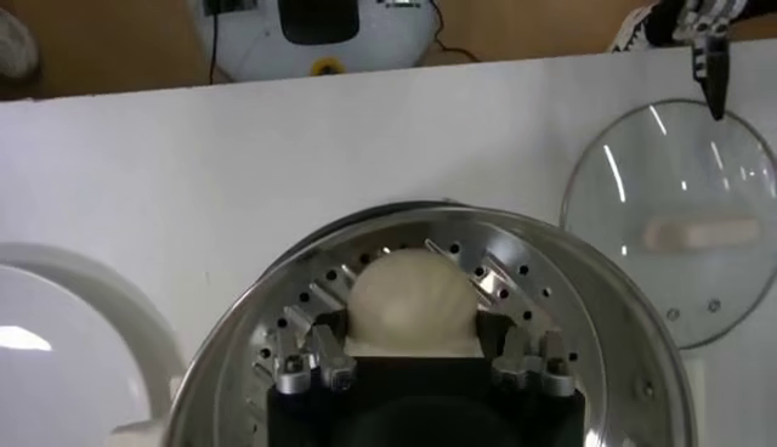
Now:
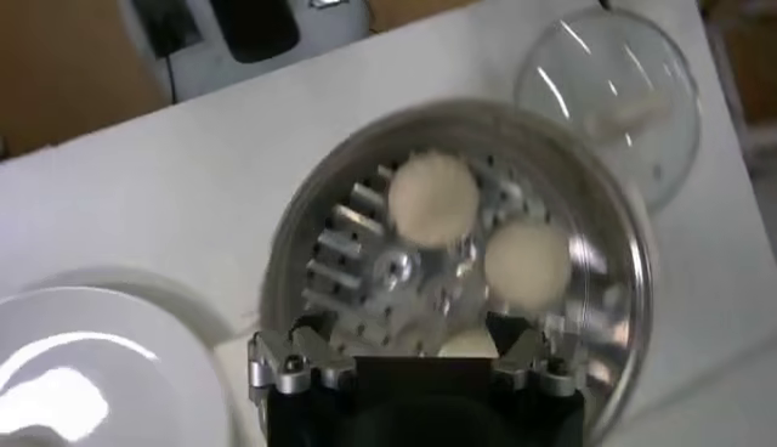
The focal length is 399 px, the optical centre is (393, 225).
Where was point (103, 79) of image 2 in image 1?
[151, 19]
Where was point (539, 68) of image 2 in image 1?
[611, 151]
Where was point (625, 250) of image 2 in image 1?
[670, 445]
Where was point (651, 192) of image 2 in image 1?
[699, 328]
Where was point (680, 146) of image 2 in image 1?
[748, 281]
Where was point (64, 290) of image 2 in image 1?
out of view
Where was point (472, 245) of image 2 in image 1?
hidden
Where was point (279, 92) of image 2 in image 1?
[307, 103]
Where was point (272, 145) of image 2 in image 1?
[282, 160]
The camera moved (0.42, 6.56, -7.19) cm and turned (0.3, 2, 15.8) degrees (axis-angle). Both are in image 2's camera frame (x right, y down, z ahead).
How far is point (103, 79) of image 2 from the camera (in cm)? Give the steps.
Match in image 1: (151, 19)
Lens distortion: small
Without the rotation = (151, 19) rotated by (-0.3, -2, -15.8) degrees = (84, 94)
Shift in x = 84 - 103 = -19 px
Pixels from centre = 84 - 393 = -309 px
Depth = (focal length * move right - pixels from centre * move ahead) / shift = (399 * 0.42 - (-309) * (-7.19)) / (-19) = (167.58 - 2221.71) / (-19) = -2054.13 / (-19) = 108.1 cm
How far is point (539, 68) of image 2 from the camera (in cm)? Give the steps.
Match in image 1: (611, 151)
Lens distortion: small
Without the rotation = (611, 151) rotated by (-0.3, -2, -15.8) degrees = (566, 101)
Shift in y = 101 - 68 = 33 px
Pixels from centre = 101 - 225 = -124 px
Depth = (focal length * move down - pixels from centre * move ahead) / shift = (399 * 6.56 - (-124) * (-7.19)) / 33 = (2617.44 - 891.56) / 33 = 1725.88 / 33 = 52.3 cm
